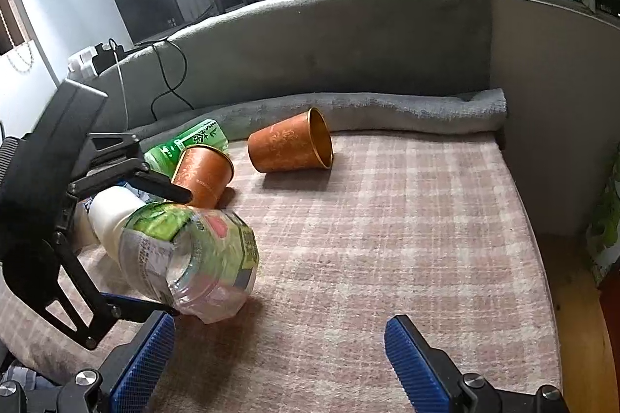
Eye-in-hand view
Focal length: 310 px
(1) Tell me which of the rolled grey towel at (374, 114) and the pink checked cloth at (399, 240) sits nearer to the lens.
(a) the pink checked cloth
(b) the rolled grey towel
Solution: a
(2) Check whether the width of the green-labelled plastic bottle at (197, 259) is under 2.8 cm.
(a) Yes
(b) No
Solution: b
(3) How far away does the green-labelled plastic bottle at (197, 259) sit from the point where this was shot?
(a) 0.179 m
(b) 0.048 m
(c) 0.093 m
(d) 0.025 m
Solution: a
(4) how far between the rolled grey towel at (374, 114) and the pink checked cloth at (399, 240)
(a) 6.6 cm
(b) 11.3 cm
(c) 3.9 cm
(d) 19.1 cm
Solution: d
